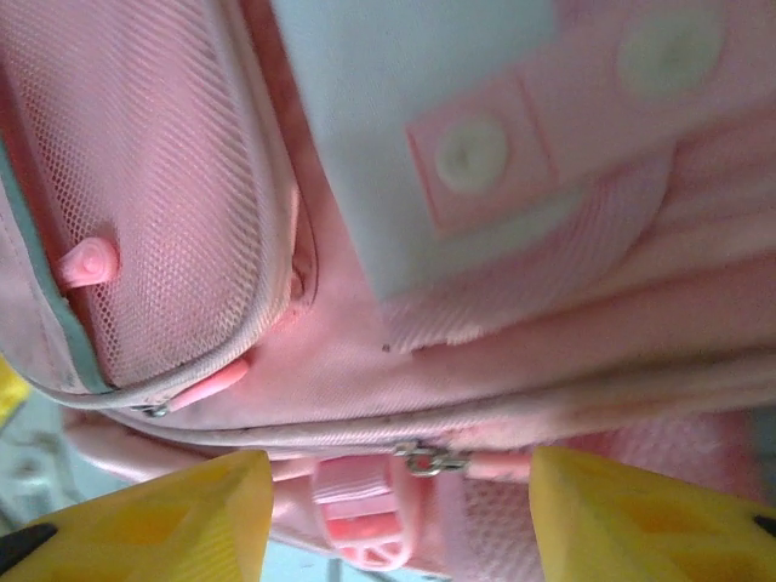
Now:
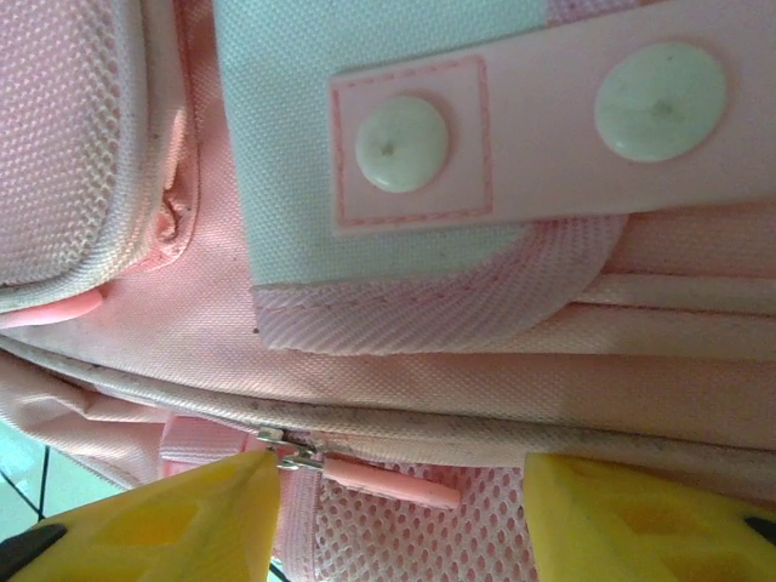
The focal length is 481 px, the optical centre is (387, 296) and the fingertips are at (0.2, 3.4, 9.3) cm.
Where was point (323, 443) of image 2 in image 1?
[454, 443]
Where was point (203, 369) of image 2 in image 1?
[338, 399]
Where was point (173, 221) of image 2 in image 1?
[300, 281]
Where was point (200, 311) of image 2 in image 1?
[333, 346]
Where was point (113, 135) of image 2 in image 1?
[255, 216]
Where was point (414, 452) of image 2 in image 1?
[545, 428]
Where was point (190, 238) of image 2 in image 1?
[315, 291]
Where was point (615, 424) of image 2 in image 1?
[728, 342]
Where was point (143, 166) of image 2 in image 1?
[279, 234]
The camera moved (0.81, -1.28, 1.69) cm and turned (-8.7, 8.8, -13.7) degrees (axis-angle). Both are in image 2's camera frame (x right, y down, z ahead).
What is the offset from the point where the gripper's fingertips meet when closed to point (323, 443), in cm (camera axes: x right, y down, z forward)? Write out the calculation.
Same point in image 1: (454, 443)
Lens distortion: small
Without the rotation = (454, 443) rotated by (8.7, -8.8, 13.7) degrees = (353, 369)
Shift in y = 369 - 443 = -74 px
Pixels from centre = 369 - 296 = 73 px
Depth = (focal length * move down - pixels from centre * move ahead) / shift = (481 * (-1.28) - 73 * 1.69) / (-74) = (-615.68 - 123.37) / (-74) = -739.05 / (-74) = 10.0 cm
Right of the camera = (x - centre x) * depth / focal length = (323 - 387) * 10.0 / 481 = -1.3 cm
Down from the camera = (y - centre y) * depth / focal length = (443 - 296) * 10.0 / 481 = 3.1 cm
Offset = (right, down, depth) - fingertips = (-1.3, 3.1, 10.0) - (0.2, 3.4, 9.3) = (-1.5, -0.3, 0.7) cm
Between the fingers? maybe
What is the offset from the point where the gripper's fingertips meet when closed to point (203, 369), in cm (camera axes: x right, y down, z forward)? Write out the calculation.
Same point in image 1: (338, 399)
Lens distortion: small
Without the rotation = (338, 399) rotated by (8.7, -8.8, 13.7) degrees = (249, 304)
Shift in y = 304 - 369 = -65 px
Pixels from centre = 304 - 296 = 8 px
Depth = (focal length * move down - pixels from centre * move ahead) / shift = (481 * (-1.28) - 8 * 1.69) / (-65) = (-615.68 - 13.52) / (-65) = -629.2 / (-65) = 9.7 cm
Right of the camera = (x - centre x) * depth / focal length = (203 - 387) * 9.7 / 481 = -3.7 cm
Down from the camera = (y - centre y) * depth / focal length = (369 - 296) * 9.7 / 481 = 1.5 cm
Offset = (right, down, depth) - fingertips = (-3.7, 1.5, 9.7) - (0.2, 3.4, 9.3) = (-3.9, -1.9, 0.4) cm
Between the fingers? maybe
